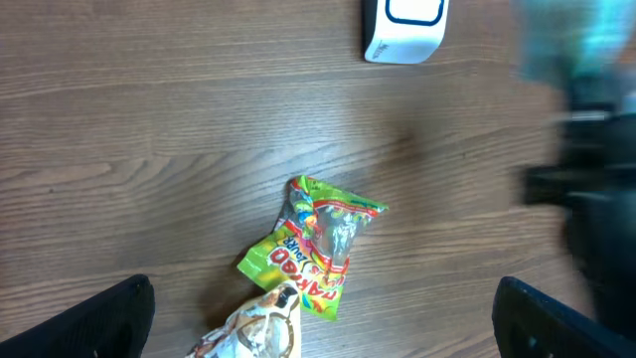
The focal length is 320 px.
- how far ahead along the gripper direction is the colorful candy bag located at (301, 254)
(in centimetres) Round it.
- 22 centimetres
- sideways move needed to align with the colorful candy bag located at (301, 254), in centimetres? Round it.
- 2 centimetres to the left
